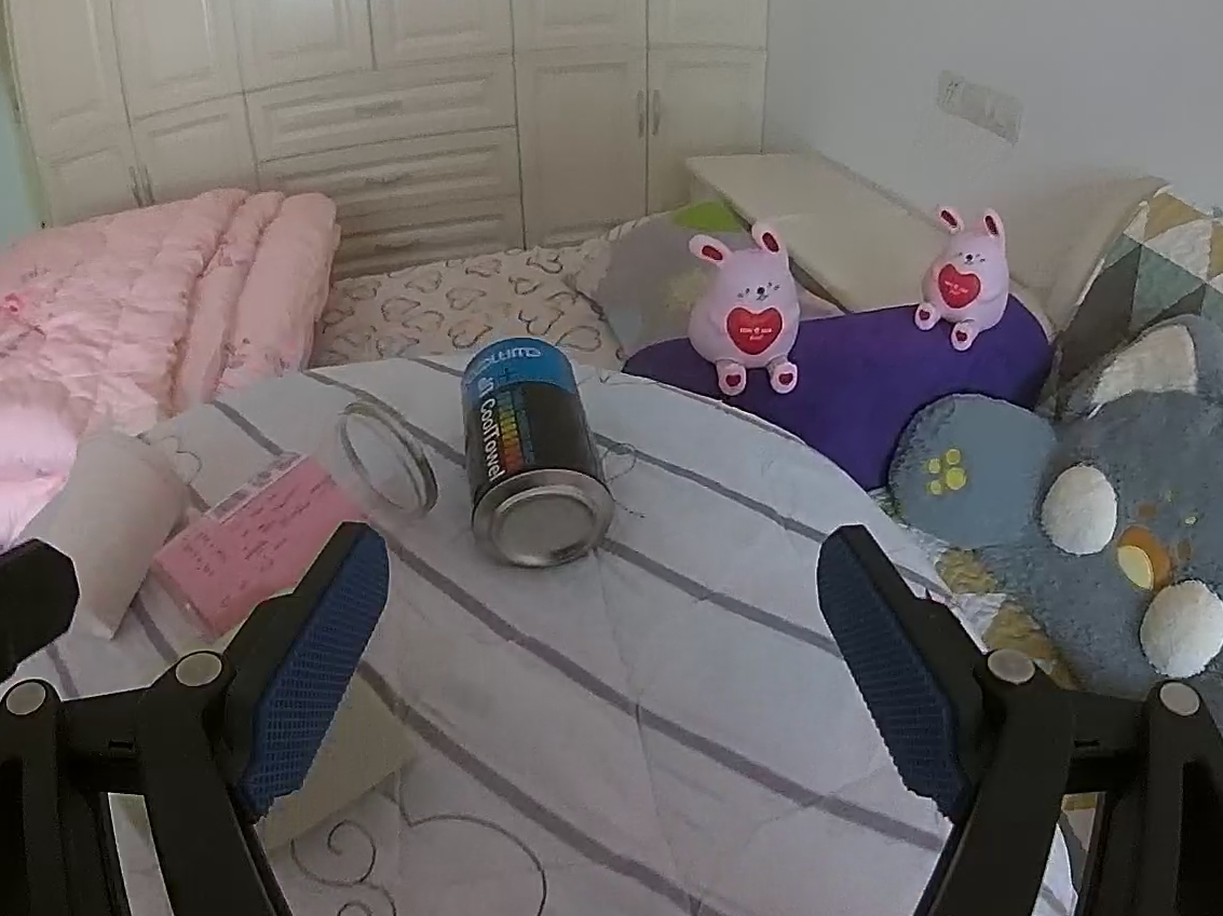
Q: In this image, is the can located at (534, 459) narrower than 13 centimetres?
A: yep
Q: Depth-wise, the grey plush toy located at (1153, 539) or the can located at (534, 459): which comes first?
A: can
